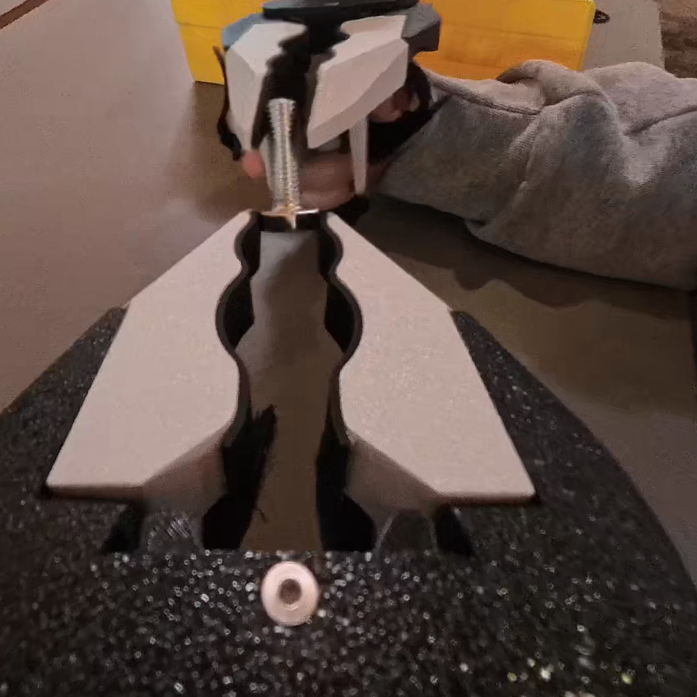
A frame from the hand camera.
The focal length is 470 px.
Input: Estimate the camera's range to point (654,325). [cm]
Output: 29.0 cm
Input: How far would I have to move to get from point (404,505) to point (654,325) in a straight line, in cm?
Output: 27.1 cm
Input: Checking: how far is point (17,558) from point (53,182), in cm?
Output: 31.0 cm
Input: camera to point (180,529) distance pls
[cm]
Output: 6.1 cm
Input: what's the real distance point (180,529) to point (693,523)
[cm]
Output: 24.7 cm
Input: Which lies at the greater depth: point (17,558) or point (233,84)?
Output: Point (233,84)
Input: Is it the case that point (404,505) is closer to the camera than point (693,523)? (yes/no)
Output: Yes
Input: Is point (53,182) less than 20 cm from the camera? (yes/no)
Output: No
